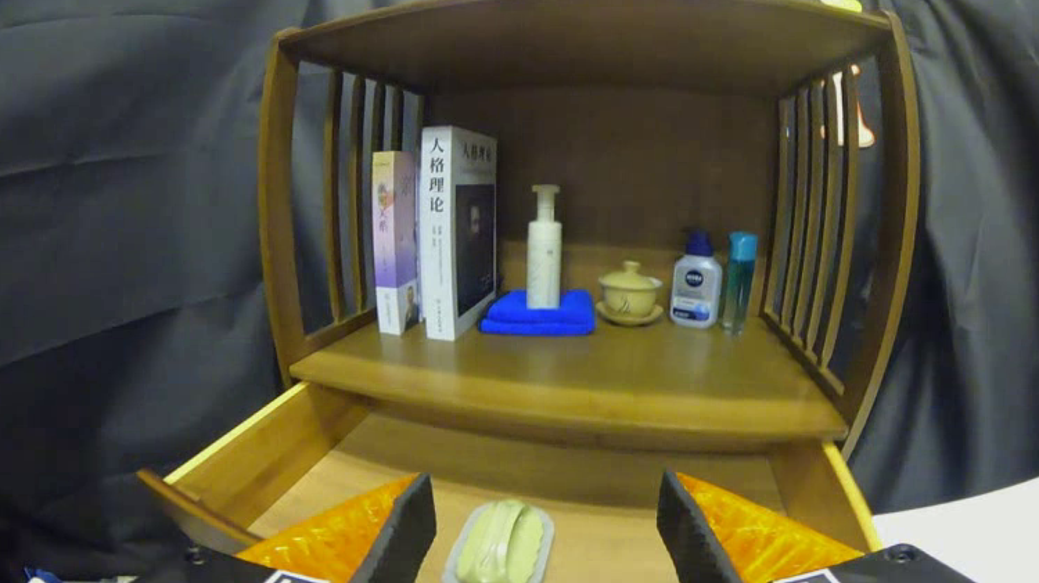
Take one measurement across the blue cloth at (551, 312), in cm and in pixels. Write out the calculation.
Real size ≈ 12.3 cm
Edge pixels: (488, 312), (593, 312)
Size in the image = 593 - 488 = 105 px
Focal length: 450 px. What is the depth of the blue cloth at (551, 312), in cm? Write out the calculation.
Distance = focal length · real size / size in the image = 450 · 12.3 / 105 = 52.7 cm
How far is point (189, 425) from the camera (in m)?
0.700
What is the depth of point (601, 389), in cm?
38.4
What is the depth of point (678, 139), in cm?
58.4
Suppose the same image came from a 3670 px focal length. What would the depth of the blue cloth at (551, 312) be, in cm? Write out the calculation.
Distance = focal length · real size / size in the image = 3670 · 12.3 / 105 = 429.9 cm
